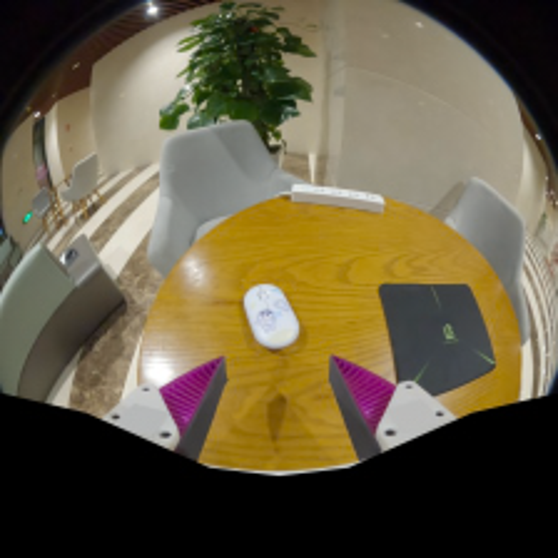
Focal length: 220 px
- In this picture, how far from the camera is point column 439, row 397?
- 8.0 inches
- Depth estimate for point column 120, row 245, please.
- 63.5 inches
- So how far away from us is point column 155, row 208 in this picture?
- 78.9 inches
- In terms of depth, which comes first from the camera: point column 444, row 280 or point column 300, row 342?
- Point column 300, row 342
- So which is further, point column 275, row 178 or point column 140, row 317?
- Point column 140, row 317
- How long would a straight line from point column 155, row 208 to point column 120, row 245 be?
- 24.3 inches
